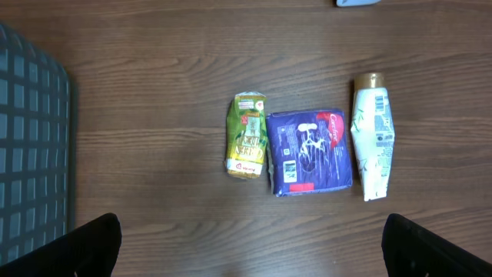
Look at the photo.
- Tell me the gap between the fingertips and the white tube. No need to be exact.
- ~15 inches
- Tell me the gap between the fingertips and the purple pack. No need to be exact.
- ~12 inches
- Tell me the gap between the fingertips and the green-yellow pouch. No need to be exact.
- ~12 inches
